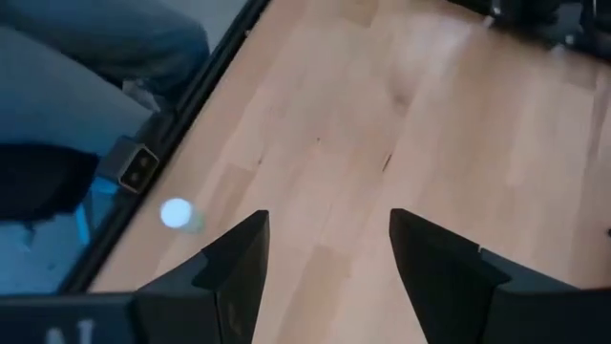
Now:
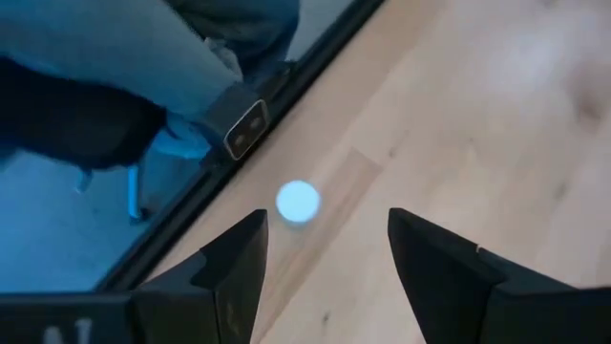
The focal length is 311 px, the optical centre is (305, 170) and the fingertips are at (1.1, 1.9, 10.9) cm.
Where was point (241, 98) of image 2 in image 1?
[125, 148]
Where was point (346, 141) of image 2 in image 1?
[222, 160]
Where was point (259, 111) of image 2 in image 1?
[145, 153]
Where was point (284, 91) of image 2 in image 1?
[172, 130]
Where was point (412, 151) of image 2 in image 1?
[275, 156]
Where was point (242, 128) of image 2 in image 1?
[133, 168]
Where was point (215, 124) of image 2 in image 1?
[109, 170]
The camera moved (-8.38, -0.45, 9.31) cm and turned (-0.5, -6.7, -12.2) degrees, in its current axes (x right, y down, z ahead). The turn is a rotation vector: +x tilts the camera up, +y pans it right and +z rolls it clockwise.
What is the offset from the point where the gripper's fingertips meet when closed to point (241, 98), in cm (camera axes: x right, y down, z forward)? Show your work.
In image 1: (125, 148)
Lens distortion: small
Corrected for the turn = (125, 148) rotated by (0.5, 6.7, 12.2) degrees = (179, 115)
Parallax in x = 179 − 241 = -62 px
Pixels from centre = 179 − 305 = -126 px
Depth = (focal length × move right − pixels from centre × move ahead) ÷ parallax = (311 × (-8.38) − (-126) × 9.31) ÷ (-62) = (-2606.18 − (-1173.06)) ÷ (-62) = -1433.12 ÷ (-62) = 23.1 cm
Right of the camera = (x − centre x) × depth ÷ focal length = (241 − 305) × 23.1 ÷ 311 = -4.8 cm
Down from the camera = (y − centre y) × depth ÷ focal length = (98 − 170) × 23.1 ÷ 311 = -5.3 cm
From the fingertips = (right, down, depth) − fingertips = (-4.8, -5.3, 23.1) − (1.1, 1.9, 10.9) = (-5.9, -7.2, 12.2) cm
Between the fingers? no
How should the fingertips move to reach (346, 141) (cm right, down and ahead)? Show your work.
In image 1: (222, 160)
Lens distortion: small
Corrected for the turn = (222, 160) rotated by (0.5, 6.7, 12.2) degrees = (264, 144)
Parallax in x = 264 − 346 = -82 px
Pixels from centre = 264 − 305 = -41 px
Depth = (focal length × move right − pixels from centre × move ahead) ÷ parallax = (311 × (-8.38) − (-41) × 9.31) ÷ (-82) = (-2606.18 − (-381.71)) ÷ (-82) = -2224.47 ÷ (-82) = 27.1 cm
Right of the camera = (x − centre x) × depth ÷ focal length = (346 − 305) × 27.1 ÷ 311 = 3.6 cm
Down from the camera = (y − centre y) × depth ÷ focal length = (141 − 170) × 27.1 ÷ 311 = -2.5 cm
From the fingertips = (right, down, depth) − fingertips = (3.6, -2.5, 27.1) − (1.1, 1.9, 10.9) = (2.5, -4.4, 16.2) cm
Between the fingers? no
